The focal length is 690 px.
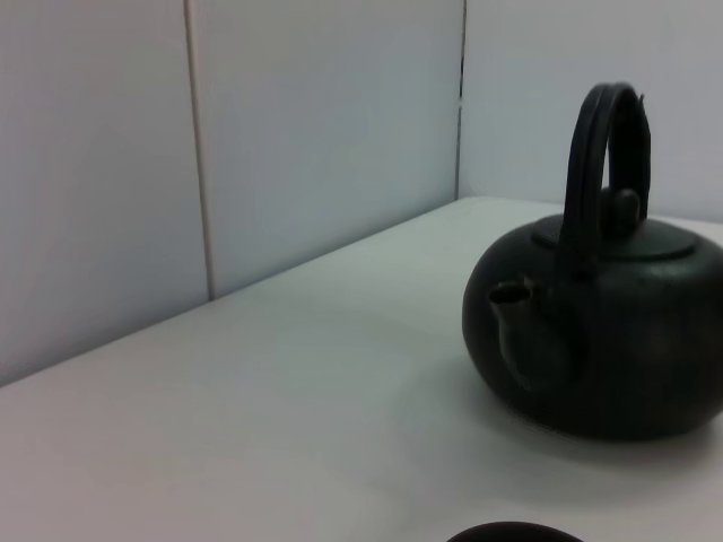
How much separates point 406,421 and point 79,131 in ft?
0.79

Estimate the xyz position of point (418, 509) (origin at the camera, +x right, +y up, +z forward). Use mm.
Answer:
(26, -93, 273)

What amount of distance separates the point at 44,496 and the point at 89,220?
17.3cm

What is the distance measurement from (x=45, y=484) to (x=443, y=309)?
27.3 cm

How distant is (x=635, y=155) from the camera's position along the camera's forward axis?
0.34 m

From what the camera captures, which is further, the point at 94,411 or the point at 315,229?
the point at 315,229

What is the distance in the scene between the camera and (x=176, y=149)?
1.466 ft

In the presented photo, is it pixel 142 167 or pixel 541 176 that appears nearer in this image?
pixel 142 167

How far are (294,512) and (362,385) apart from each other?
10.8 centimetres

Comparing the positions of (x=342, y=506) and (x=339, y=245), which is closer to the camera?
(x=342, y=506)

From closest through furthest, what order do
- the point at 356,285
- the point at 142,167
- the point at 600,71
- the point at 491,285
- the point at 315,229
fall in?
the point at 491,285
the point at 142,167
the point at 356,285
the point at 315,229
the point at 600,71

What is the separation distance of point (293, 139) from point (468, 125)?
12.05 inches

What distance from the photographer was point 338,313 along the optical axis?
47.2 centimetres

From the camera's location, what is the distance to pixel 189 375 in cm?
38.6

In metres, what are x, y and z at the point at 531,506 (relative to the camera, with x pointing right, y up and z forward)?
(0.070, -0.092, 0.274)

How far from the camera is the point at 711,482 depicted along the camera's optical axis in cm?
28.6

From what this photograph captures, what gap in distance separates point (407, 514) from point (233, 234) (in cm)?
28.7

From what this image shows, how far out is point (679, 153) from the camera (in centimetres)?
68.5

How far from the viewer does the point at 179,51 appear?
0.43 metres

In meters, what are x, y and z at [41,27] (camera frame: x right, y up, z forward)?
(-0.162, 0.128, 0.360)

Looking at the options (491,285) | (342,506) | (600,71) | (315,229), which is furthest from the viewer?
(600,71)

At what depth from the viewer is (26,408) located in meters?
0.35

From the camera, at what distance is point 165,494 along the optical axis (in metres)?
0.28
